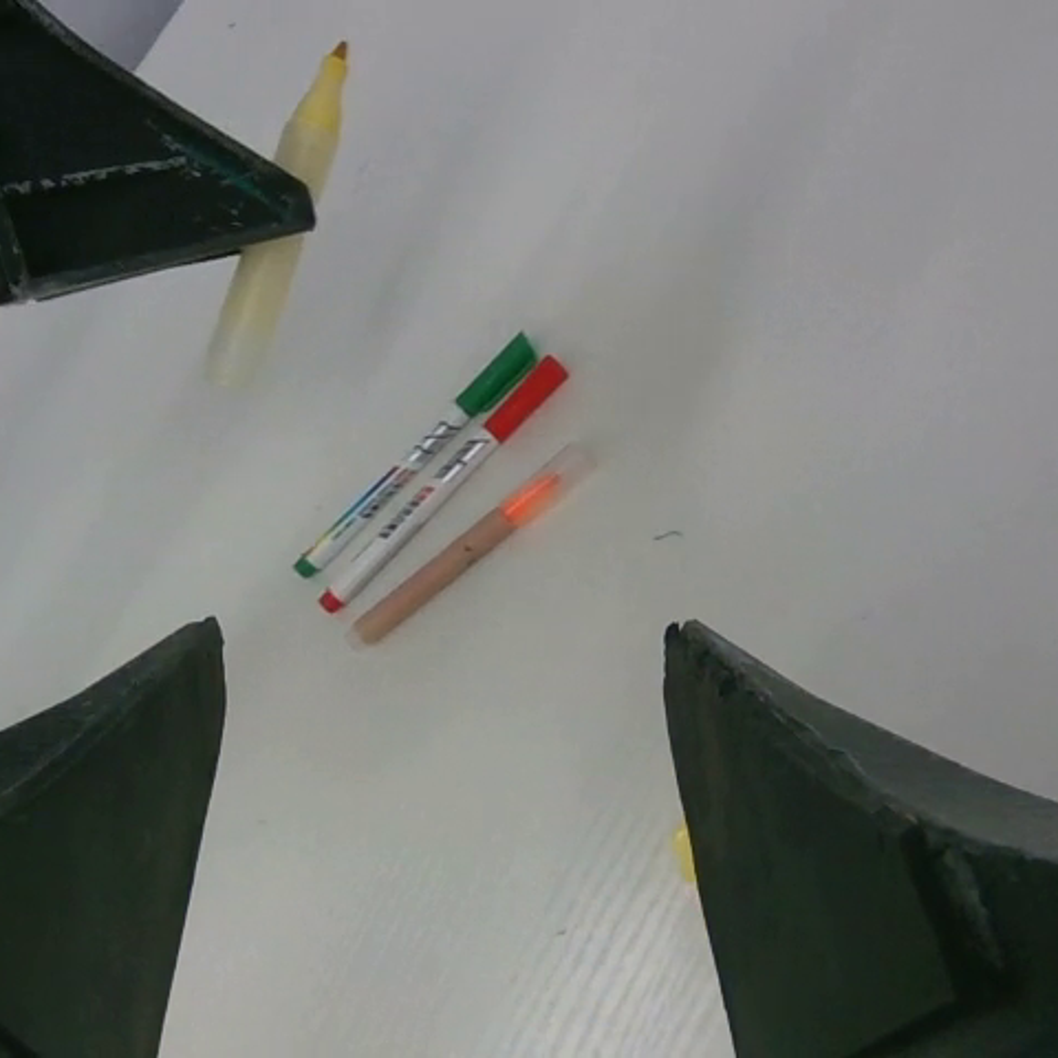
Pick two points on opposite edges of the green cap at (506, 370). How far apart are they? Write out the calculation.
Physical size ≈ 4.0 cm
Edges: (465, 412), (532, 345)
Apparent size = √((532 − 465)² + (412 − 345)²) = 95 px
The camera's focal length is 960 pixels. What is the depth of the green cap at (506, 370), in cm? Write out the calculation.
Distance = focal length × physical size / apparent size = 960 × 4.0 / 95 = 40.4 cm
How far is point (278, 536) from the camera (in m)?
0.437
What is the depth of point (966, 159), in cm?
34.1
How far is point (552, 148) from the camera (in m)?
0.457
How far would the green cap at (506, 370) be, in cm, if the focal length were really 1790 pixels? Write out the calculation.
Distance = focal length × physical size / apparent size = 1790 × 4.0 / 95 = 75.4 cm
